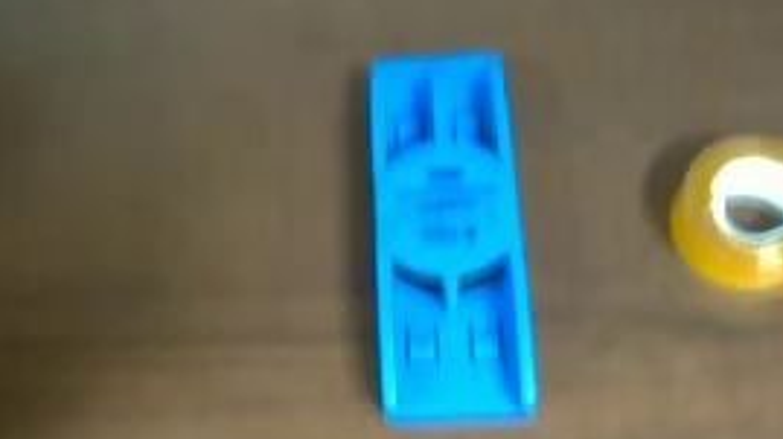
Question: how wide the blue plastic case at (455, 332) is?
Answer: About 2.0 inches.

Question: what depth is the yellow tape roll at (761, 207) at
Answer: About 13.8 inches.

